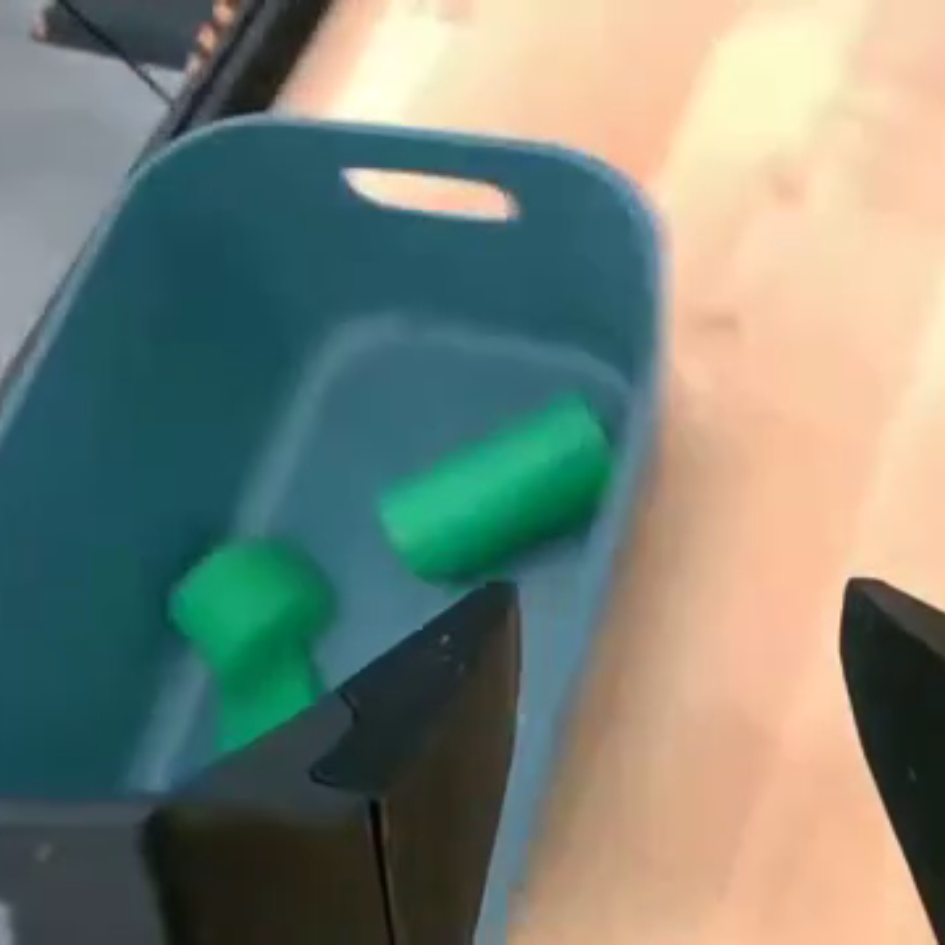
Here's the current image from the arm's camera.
(1) You're looking through the wrist camera. How would you move to aim straight at the teal bin seen at [303, 332]? Use cm. Number only. Count right and down as positive.
Solution: [-10.2, -0.9]
(2) Find the distance between the teal bin seen at [303, 332] and the camera. Use cm. Number only.
Solution: 26.4
